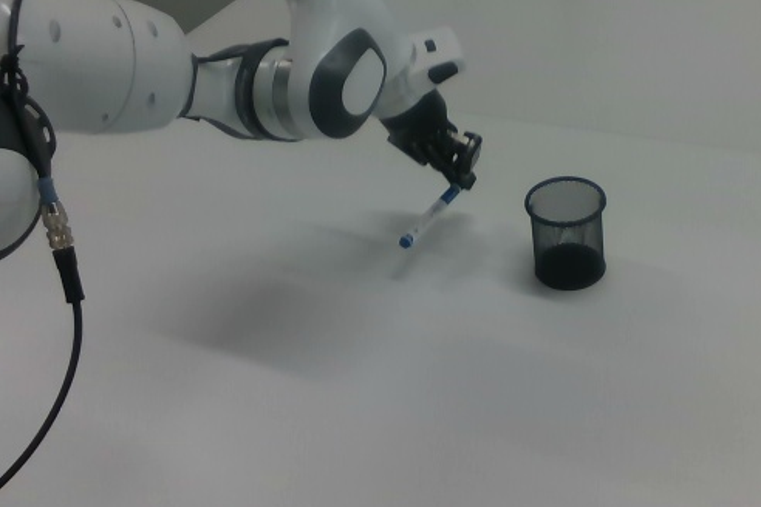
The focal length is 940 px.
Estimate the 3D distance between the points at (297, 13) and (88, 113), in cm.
27.5
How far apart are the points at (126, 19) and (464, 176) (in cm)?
52.5
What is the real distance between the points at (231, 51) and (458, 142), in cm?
27.5
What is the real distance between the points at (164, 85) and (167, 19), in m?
0.057
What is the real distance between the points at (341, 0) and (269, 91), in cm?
11.2
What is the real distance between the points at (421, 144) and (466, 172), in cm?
6.2
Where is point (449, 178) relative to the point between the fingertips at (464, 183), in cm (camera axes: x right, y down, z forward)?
-1.9, -0.6, -1.4
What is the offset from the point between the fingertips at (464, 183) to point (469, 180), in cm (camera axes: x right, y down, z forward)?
0.5, -0.4, -2.7
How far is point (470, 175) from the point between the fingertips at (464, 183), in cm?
2.9
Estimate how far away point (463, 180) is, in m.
1.144
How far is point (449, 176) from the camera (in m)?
1.154
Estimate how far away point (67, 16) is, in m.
0.658
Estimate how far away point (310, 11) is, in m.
0.902
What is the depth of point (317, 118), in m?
0.890
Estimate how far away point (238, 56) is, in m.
0.946
